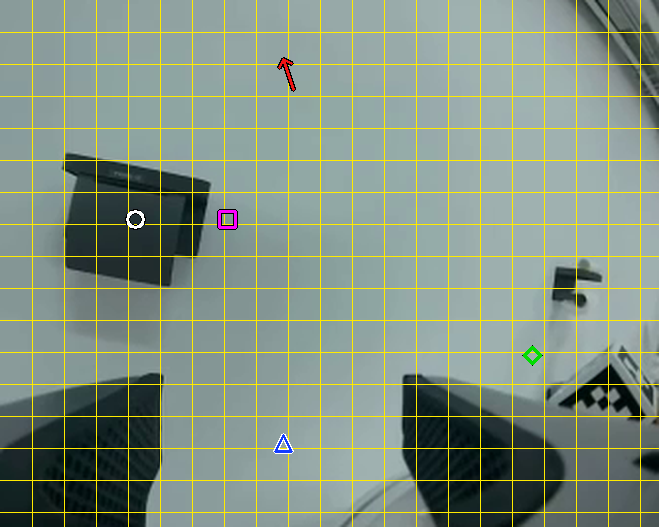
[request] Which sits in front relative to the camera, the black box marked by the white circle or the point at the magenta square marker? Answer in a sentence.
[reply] Out of the black box marked by the white circle and the point at the magenta square marker, closest to the camera is the black box marked by the white circle.
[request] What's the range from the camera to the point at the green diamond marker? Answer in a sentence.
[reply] In this image, the depth of the point at the green diamond marker is roughly 31.0 inches.
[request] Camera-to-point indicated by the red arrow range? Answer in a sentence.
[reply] Along the camera's viewing axis, the point indicated by the red arrow is 17.0 inches out.
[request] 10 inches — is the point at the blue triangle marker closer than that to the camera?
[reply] Nope
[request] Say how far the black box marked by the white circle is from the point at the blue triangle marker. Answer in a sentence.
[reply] The Euclidean distance from the black box marked by the white circle to the point at the blue triangle marker measures 17.4 inches.
